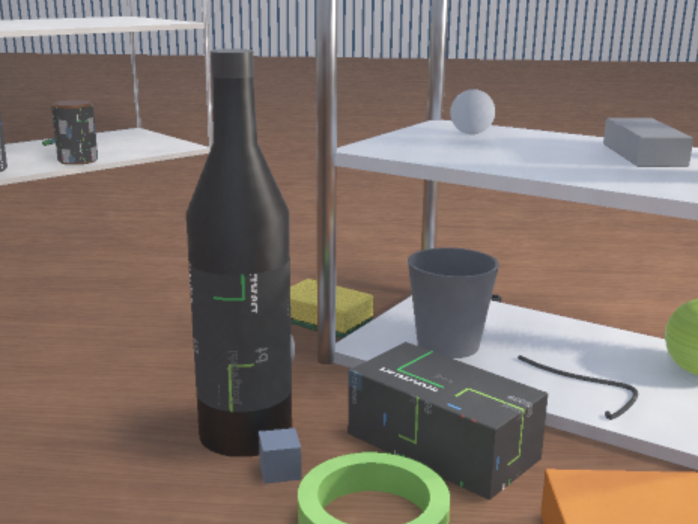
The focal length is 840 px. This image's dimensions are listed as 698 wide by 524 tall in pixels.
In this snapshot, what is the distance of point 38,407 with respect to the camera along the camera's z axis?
0.714 metres

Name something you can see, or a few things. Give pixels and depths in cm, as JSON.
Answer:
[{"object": "cup", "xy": [452, 298], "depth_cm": 75.8}, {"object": "ball", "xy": [473, 112], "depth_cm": 79.7}, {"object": "block", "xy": [647, 142], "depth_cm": 68.5}]

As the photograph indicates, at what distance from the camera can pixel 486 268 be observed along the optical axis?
2.644ft

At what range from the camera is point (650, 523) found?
1.679 ft

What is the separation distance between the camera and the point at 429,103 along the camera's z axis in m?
0.897

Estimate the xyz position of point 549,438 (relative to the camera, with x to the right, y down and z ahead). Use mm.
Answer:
(163, 143, 676)

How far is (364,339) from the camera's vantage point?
82.7 centimetres

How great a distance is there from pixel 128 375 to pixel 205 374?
17.2 cm

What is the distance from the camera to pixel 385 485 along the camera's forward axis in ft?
1.970

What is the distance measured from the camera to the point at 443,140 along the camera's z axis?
792mm

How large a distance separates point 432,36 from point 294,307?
1.037ft

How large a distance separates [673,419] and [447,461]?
0.678ft

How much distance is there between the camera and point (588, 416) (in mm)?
687

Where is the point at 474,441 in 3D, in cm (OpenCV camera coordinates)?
(8.9, 12.7, 59.0)
